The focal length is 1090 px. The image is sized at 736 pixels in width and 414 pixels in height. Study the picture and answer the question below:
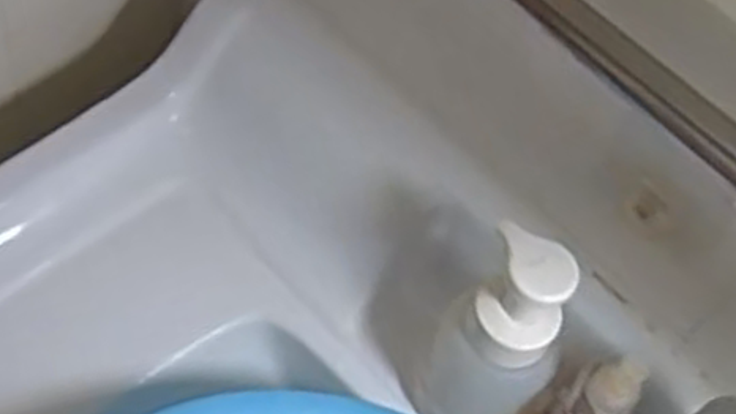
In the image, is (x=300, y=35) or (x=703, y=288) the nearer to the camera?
(x=703, y=288)

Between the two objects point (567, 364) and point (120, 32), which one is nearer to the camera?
point (567, 364)

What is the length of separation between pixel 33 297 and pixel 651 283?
1.192 feet

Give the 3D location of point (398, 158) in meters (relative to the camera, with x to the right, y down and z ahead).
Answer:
(0.018, -0.030, 0.671)

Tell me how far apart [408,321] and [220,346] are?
0.117 m

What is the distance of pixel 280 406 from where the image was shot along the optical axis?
605 mm

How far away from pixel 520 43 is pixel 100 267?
292 millimetres

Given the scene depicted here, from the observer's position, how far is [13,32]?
2.411 ft

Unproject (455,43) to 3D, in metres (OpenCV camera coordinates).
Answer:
(0.051, -0.096, 0.645)

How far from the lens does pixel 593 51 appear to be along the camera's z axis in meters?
0.412

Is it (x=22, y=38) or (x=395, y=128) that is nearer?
(x=395, y=128)

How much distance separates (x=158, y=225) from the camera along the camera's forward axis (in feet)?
2.277

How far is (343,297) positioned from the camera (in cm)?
68.2

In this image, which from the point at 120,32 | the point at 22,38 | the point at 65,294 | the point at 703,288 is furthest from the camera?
the point at 120,32

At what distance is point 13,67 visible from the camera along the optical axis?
2.495ft

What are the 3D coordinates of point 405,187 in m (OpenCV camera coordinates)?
(0.022, -0.012, 0.666)

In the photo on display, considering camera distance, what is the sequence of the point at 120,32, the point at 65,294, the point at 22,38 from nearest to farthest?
1. the point at 65,294
2. the point at 22,38
3. the point at 120,32

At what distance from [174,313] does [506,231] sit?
0.239 m

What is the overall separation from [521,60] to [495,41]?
22 mm

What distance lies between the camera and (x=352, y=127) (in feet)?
2.258

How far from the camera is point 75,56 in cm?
79.9

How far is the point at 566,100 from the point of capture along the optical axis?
589 millimetres

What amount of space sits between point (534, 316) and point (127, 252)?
0.267 meters
